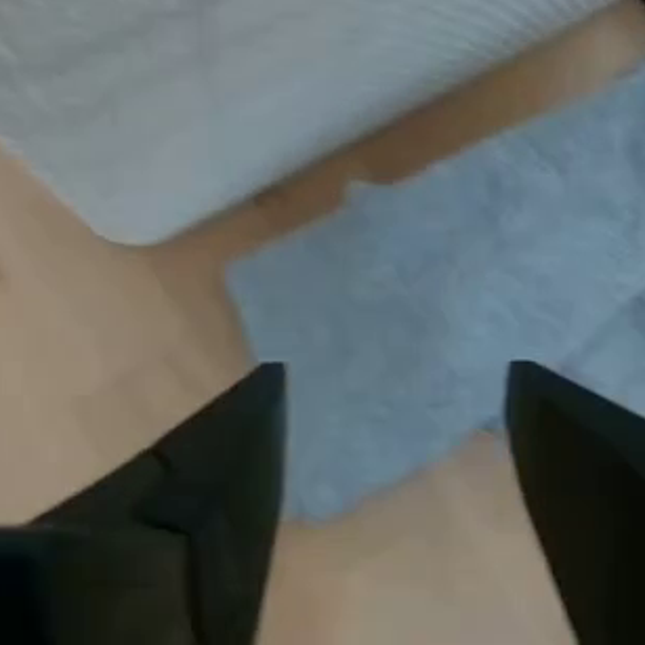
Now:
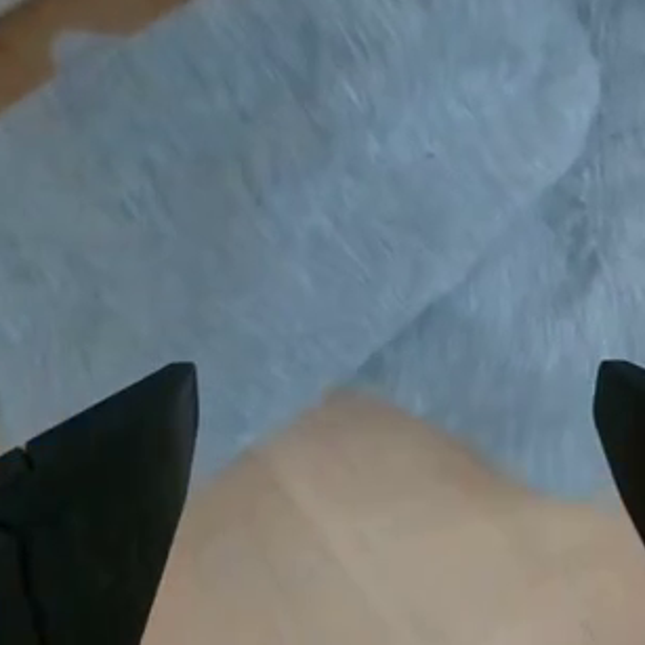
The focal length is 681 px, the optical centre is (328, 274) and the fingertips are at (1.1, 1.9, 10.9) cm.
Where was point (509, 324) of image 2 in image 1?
[616, 389]
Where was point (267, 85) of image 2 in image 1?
[470, 217]
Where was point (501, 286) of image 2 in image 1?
[610, 362]
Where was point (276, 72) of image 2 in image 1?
[475, 210]
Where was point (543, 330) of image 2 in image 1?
[639, 396]
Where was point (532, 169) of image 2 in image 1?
[627, 280]
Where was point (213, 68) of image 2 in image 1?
[438, 206]
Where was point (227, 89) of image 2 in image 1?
[445, 218]
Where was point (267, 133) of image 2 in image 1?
[465, 246]
